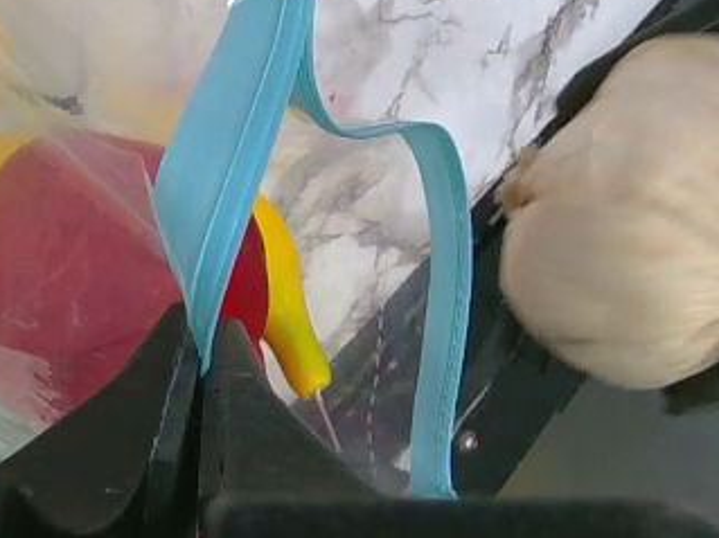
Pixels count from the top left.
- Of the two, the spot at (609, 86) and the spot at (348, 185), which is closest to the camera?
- the spot at (609, 86)
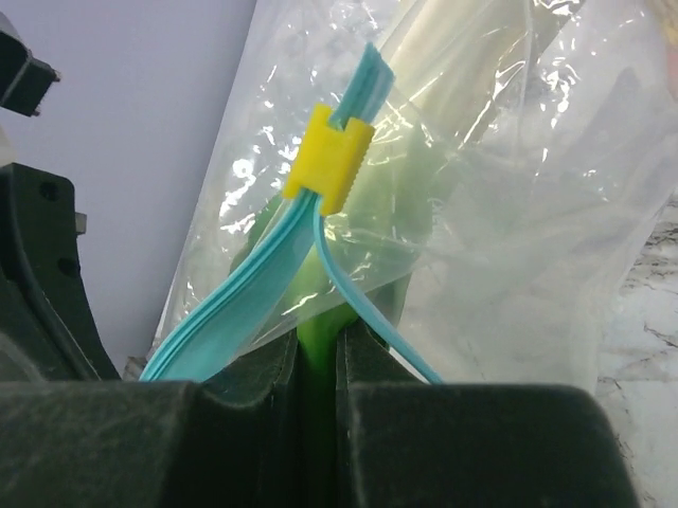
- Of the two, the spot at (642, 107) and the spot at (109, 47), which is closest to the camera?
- the spot at (642, 107)
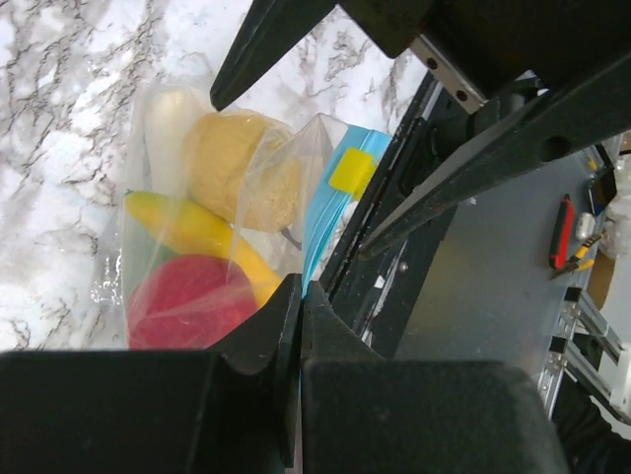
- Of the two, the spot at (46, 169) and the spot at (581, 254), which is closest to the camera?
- the spot at (46, 169)
